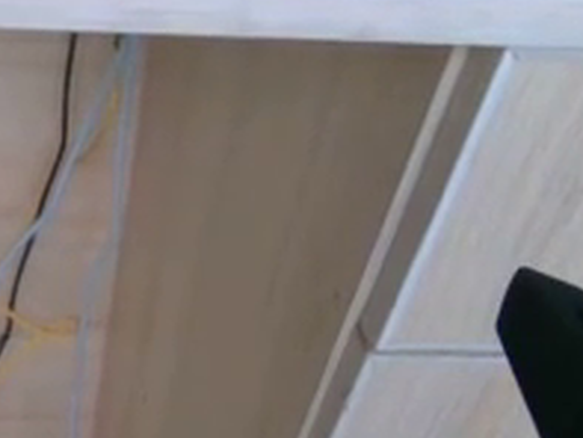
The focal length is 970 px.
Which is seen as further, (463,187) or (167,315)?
(167,315)

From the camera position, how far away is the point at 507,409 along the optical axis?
0.452 m

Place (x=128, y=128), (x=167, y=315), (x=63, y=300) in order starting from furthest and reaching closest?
1. (x=63, y=300)
2. (x=128, y=128)
3. (x=167, y=315)

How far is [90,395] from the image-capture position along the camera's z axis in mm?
1057

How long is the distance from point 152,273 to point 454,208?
448 millimetres

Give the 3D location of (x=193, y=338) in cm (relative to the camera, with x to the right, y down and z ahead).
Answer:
(-6.5, 8.1, 64.4)

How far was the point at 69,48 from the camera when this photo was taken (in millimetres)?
787

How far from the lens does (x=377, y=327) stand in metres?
0.399

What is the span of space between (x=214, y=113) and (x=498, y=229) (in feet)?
0.893

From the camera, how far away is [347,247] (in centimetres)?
40.9

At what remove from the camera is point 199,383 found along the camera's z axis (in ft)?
2.050

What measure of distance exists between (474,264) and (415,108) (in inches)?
2.59

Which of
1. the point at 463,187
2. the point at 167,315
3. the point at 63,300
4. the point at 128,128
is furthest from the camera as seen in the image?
the point at 63,300

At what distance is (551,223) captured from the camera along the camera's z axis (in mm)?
372

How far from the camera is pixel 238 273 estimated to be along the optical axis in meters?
0.553

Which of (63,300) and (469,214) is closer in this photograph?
(469,214)

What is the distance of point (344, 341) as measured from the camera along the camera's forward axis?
418mm

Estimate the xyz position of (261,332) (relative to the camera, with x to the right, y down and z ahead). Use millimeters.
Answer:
(-16, 61, 511)

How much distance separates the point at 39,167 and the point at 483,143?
593 mm

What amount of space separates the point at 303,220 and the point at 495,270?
0.338 ft

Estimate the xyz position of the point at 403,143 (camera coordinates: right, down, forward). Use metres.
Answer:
(0.037, -0.025, 0.362)

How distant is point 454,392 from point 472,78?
0.161 m

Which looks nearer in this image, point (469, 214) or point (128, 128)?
point (469, 214)
